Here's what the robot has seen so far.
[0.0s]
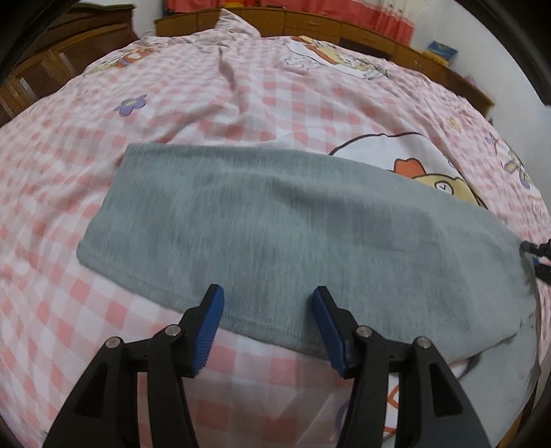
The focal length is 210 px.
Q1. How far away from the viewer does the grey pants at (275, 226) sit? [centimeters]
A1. Roughly 14.9 cm

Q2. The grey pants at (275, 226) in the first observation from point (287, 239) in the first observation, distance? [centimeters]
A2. Roughly 1.3 cm

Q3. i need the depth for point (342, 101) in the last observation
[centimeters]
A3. Roughly 23.7 cm

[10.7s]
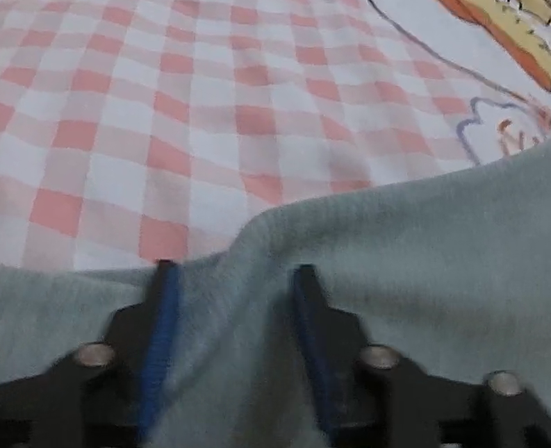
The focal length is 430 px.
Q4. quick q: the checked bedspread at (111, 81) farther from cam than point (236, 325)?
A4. Yes

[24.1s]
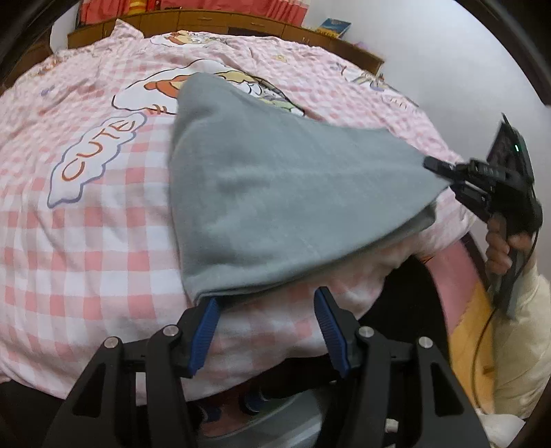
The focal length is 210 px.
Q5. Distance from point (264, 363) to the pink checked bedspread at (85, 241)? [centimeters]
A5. Roughly 16.9 cm

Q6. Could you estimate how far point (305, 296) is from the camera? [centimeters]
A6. Roughly 15.4 cm

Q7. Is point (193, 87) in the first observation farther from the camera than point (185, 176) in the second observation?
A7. Yes

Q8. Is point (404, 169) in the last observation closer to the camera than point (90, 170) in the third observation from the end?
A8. No

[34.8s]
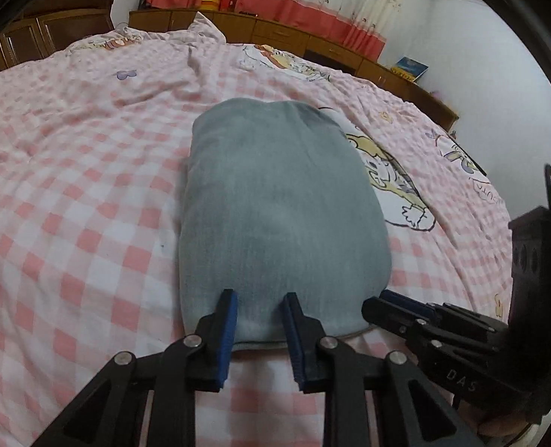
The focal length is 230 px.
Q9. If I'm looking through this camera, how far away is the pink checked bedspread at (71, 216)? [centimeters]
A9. Roughly 11.4 cm

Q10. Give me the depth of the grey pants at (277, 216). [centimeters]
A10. Roughly 13.8 cm

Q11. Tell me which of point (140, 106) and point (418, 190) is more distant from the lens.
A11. Point (418, 190)

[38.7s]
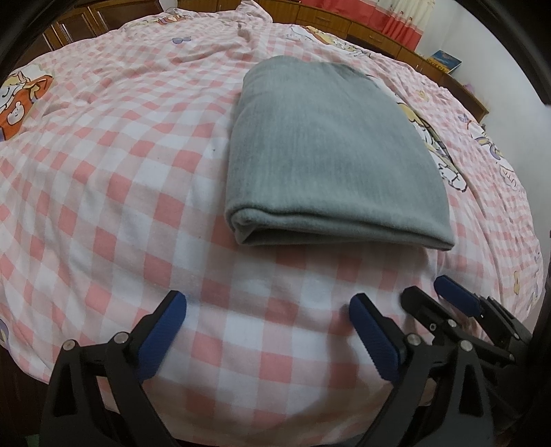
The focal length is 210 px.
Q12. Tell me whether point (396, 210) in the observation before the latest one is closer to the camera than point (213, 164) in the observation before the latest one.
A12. No

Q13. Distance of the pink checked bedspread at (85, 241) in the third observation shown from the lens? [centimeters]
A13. Roughly 11.3 cm

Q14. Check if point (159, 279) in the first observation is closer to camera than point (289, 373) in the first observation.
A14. No

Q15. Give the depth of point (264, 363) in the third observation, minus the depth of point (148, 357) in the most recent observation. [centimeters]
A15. 8.7 cm

